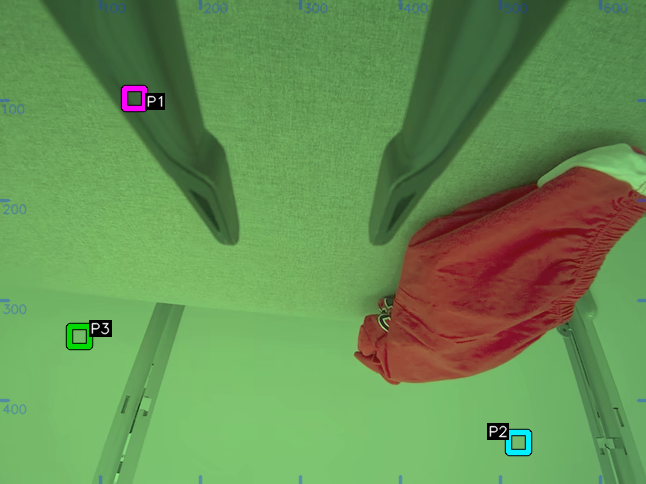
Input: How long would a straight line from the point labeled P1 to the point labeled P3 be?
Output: 899mm
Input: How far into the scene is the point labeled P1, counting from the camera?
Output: 62mm
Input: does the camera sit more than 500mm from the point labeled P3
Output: Yes
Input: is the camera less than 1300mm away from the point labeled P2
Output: Yes
